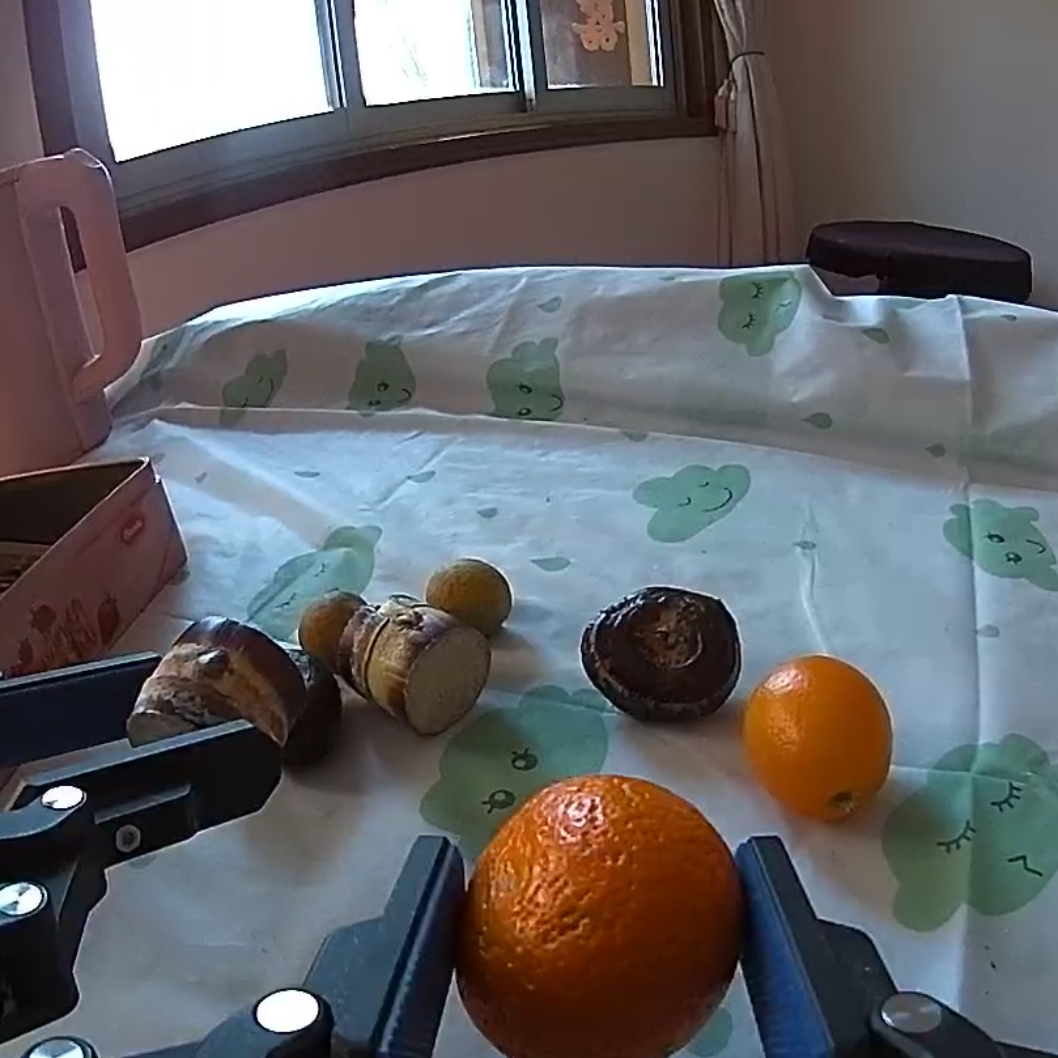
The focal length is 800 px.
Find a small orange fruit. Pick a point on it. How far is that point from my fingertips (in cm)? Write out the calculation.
Where the fingertips would meet: at (598, 870), depth ≈ 12.9 cm
Small orange fruit: at (599, 933), depth ≈ 9.4 cm
Ahead = object depth − fingertip depth = 9.4 − 12.9 = -3.5 cm
Right of the fingertips ≈ 0.0 cm
Down from the fingertips ≈ -0.2 cm
Straight-line distance = √(ahead² + right² + down²) = √((-3.5)² + 0.0² + (-0.2)²) = 3.5 cm
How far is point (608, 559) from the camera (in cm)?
28.4
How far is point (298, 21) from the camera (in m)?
1.096
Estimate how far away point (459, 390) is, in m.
0.411
